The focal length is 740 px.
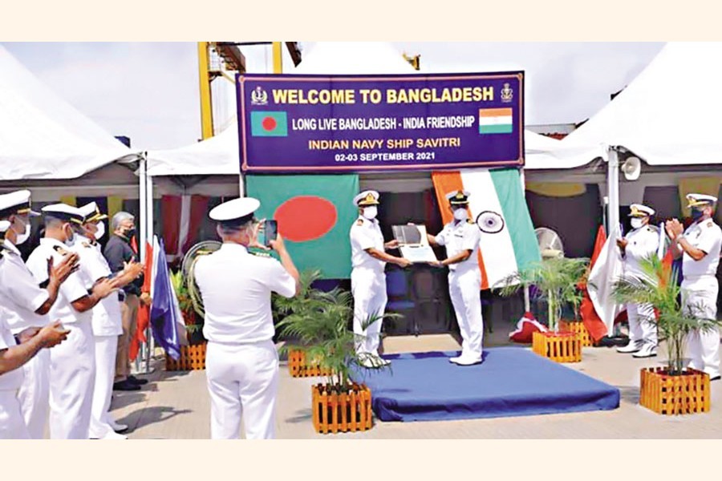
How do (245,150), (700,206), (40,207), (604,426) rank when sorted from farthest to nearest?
(40,207) > (245,150) > (700,206) > (604,426)

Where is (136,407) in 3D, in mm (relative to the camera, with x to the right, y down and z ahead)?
(-1871, 1396, 6207)

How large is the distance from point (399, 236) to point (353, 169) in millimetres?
1241

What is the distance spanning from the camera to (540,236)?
9438 millimetres

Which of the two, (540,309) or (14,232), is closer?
(14,232)

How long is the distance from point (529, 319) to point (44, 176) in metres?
5.36

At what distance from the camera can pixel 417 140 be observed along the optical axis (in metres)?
8.29

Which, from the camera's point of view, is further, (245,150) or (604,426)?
(245,150)

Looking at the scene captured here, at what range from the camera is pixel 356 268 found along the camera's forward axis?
7102mm

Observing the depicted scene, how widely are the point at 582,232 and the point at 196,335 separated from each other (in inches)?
251

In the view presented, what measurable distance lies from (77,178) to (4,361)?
5144 millimetres

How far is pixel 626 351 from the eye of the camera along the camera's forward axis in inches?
313

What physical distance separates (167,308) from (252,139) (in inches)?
79.4

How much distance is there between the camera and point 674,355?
5.93 metres

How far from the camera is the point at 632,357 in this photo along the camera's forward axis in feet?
25.3

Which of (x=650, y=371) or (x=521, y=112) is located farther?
(x=521, y=112)

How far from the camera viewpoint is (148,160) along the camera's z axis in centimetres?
777

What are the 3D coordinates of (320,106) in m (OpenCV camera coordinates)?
(-0.44, -1.47, 8.12)

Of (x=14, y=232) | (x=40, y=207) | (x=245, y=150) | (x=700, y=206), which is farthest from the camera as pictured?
(x=40, y=207)

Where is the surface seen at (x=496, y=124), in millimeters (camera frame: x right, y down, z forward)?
(1516, -1300, 8344)

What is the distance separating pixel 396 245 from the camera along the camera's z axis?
25.9 ft

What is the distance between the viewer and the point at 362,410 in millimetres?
5406

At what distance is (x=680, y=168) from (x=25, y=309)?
8.39 metres
